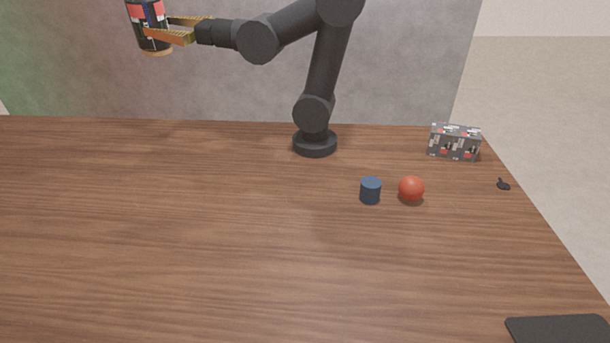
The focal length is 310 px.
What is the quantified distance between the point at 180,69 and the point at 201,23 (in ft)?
1.783

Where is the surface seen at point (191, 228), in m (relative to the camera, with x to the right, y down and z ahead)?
(-0.237, 0.119, 0.639)

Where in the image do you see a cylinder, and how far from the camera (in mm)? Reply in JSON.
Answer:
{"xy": [370, 190], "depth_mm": 660}

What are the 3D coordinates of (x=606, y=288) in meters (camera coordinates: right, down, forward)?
(1.184, 0.458, 1.198)

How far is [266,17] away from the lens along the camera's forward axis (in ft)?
2.334

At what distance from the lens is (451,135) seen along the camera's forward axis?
2.590 feet

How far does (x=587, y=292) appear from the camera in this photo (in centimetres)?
50.2

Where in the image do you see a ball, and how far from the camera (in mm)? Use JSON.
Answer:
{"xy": [411, 188], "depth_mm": 657}

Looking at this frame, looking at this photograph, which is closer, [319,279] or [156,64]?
[319,279]

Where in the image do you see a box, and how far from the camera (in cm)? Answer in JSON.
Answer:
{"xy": [453, 141], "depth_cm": 79.6}

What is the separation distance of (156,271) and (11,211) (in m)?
0.429

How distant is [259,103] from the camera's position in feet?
4.201

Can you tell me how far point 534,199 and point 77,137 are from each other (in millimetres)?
2073

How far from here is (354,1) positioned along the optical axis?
2.003 feet

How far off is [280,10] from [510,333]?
2.432ft

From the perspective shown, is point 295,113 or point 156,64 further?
point 156,64

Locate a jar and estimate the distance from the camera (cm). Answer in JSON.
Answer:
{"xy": [148, 19], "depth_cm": 74.5}

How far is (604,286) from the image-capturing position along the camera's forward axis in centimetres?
120.3

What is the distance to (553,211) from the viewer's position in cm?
154.5

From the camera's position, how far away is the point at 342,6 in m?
0.621

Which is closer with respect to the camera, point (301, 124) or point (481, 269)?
point (481, 269)
